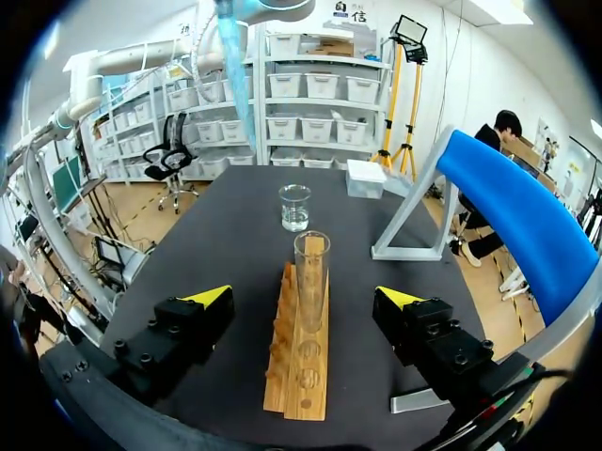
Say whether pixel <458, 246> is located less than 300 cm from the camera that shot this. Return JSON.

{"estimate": true}

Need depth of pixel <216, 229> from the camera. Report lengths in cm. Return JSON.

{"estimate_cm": 42.7}

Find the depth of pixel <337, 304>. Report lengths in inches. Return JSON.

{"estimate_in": 11.4}

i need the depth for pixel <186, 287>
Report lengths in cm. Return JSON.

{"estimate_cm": 29.6}

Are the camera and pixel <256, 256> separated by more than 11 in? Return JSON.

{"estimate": true}

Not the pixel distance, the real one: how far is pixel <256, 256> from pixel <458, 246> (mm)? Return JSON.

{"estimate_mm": 1777}

